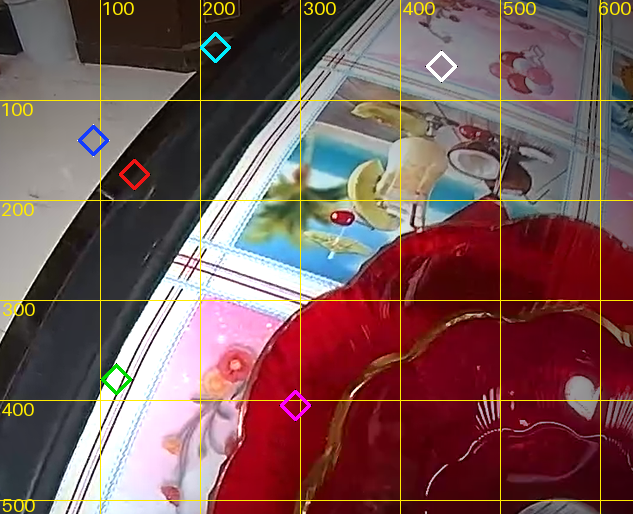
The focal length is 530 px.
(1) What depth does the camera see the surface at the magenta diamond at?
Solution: ~132 millimetres
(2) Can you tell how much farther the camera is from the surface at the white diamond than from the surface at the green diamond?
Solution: ~114 millimetres
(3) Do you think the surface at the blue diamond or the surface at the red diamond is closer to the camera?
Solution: the surface at the red diamond
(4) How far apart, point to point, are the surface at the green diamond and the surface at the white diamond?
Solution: ~236 millimetres
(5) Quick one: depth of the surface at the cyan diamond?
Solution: ~1511 millimetres
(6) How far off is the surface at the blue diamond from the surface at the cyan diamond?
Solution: ~444 millimetres
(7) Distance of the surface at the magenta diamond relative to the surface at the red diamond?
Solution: ~151 millimetres
